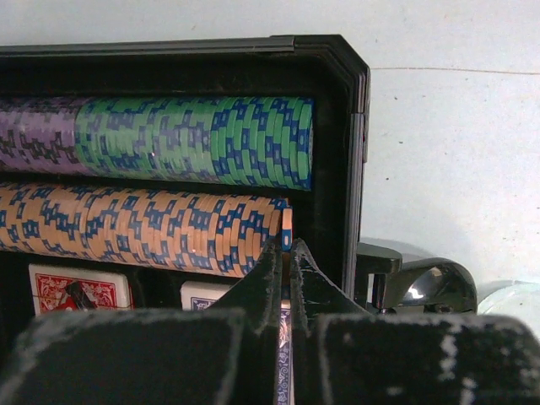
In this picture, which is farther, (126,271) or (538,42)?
(126,271)

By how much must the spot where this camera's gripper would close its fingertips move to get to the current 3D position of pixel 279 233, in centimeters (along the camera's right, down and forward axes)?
(-0.4, -0.6, 0.2)

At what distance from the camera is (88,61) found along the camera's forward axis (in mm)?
159

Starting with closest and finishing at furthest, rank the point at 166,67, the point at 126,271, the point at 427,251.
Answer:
1. the point at 166,67
2. the point at 427,251
3. the point at 126,271

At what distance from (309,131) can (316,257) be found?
0.177 ft

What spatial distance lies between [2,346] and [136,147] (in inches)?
6.28

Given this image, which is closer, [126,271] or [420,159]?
[420,159]

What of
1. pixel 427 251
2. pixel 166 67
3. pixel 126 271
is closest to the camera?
pixel 166 67

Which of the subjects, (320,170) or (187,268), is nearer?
(320,170)

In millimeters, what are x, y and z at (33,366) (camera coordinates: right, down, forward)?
(-21, 14, 33)

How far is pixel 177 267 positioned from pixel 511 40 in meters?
0.182

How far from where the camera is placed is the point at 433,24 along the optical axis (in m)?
0.159

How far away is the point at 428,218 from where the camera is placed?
0.580 ft

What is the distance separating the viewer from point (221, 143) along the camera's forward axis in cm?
14.9

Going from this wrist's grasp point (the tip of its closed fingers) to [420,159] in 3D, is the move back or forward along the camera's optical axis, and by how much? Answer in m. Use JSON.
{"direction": "forward", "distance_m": 0.023}

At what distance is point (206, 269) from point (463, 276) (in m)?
0.120

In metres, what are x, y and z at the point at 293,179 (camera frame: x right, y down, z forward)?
(0.010, -0.009, 0.147)

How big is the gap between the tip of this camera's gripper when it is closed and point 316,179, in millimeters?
31

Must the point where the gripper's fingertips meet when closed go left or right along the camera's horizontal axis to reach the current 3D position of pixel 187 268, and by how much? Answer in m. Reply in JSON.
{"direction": "left", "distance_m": 0.046}

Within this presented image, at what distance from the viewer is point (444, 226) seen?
17.6cm

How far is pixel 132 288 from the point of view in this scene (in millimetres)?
208

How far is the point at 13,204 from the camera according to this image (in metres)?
0.191

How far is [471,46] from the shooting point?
0.157 meters

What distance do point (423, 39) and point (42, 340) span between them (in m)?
0.179

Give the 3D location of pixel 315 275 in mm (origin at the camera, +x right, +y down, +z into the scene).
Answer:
(13, 21, 102)

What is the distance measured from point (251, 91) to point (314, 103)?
29 mm

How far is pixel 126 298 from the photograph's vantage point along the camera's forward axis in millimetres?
209
